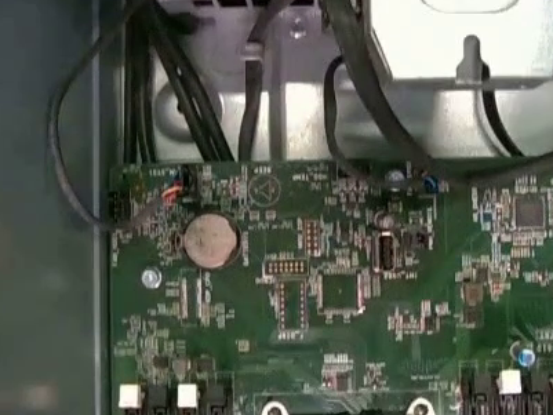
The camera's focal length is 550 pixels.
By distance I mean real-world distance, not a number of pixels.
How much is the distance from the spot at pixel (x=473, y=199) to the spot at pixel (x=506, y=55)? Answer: 0.089 m.
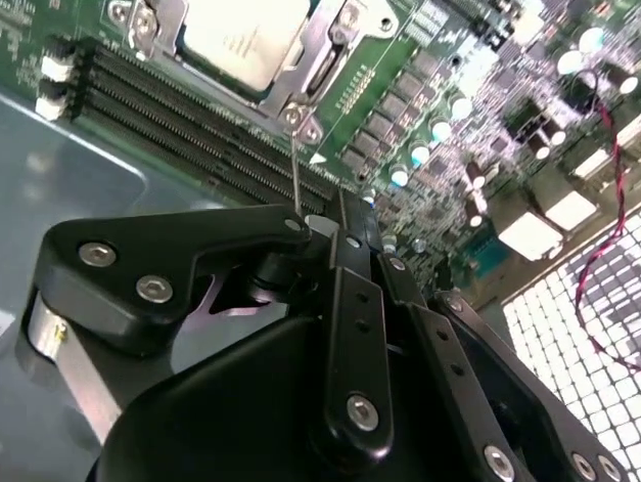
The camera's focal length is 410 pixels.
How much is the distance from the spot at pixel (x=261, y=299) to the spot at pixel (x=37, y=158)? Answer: 0.141 m.
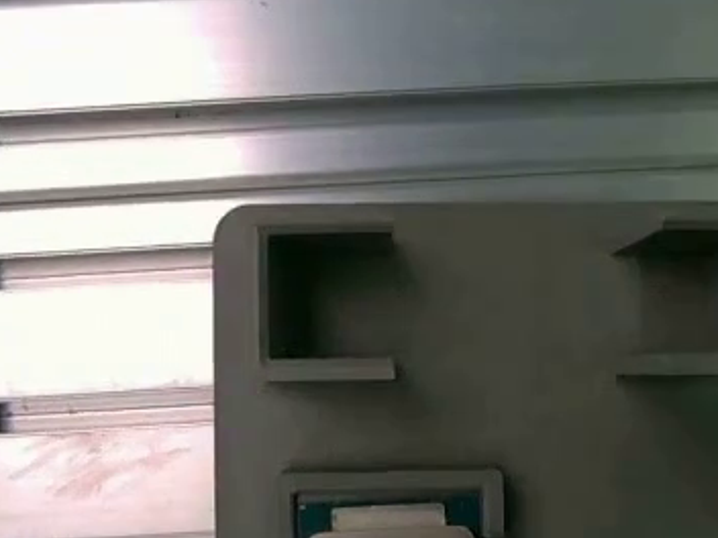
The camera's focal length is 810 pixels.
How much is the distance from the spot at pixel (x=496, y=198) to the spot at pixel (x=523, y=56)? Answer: 0.041 m.
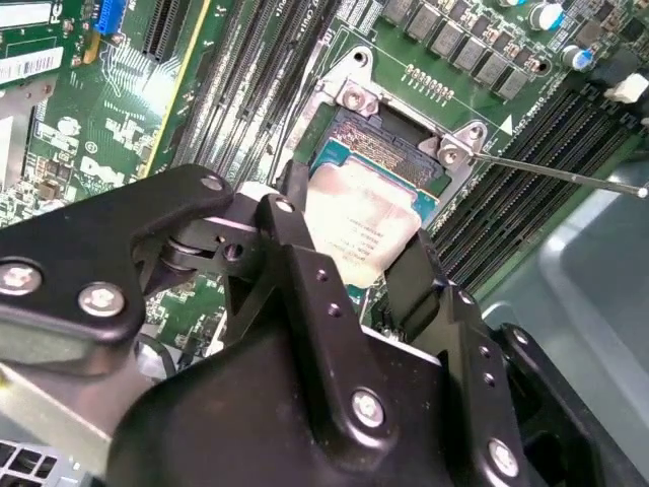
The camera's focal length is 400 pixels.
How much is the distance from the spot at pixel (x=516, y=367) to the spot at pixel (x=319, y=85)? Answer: 0.118 m.
